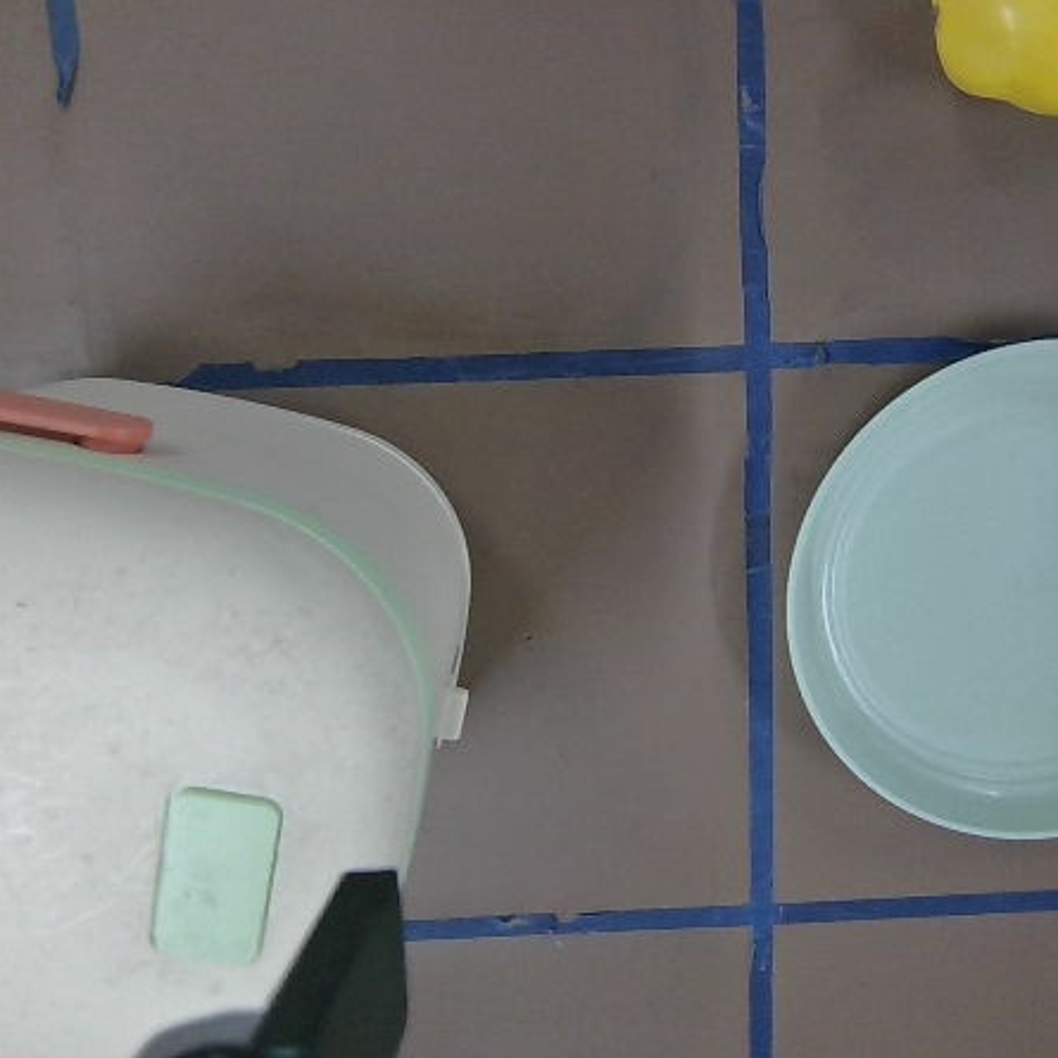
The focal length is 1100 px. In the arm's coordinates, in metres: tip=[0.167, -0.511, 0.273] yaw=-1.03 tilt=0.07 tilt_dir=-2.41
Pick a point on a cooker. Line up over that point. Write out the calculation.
Cooker: at (120, 652)
Spot straight below the gripper: (672, 522)
Offset right in the image: about -0.130 m
Offset up in the image: about 0.011 m, after correcting for the viewing angle (in raw pixels, the point is below the landing spot)
Image right, in the arm's axes = (cos(yaw), sin(yaw)) = (cos(-1.03), sin(-1.03)) = (0.515, -0.857)
Image up, in the arm's axes = (-sin(yaw), cos(yaw)) = (0.857, 0.515)
Move = offset right * image right + offset up * image up = -0.130 * (0.515, -0.857) + 0.011 * (0.857, 0.515) = (-0.058, 0.117) m
Target = tip + move = (0.167, -0.511) + (-0.058, 0.117) = (0.109, -0.394) m
Length of the move = sqrt((-0.058)^2 + 0.117^2) = 0.131 m
Lined up before moving (within 0.02 m)? 0.131 >= 0.02, so no
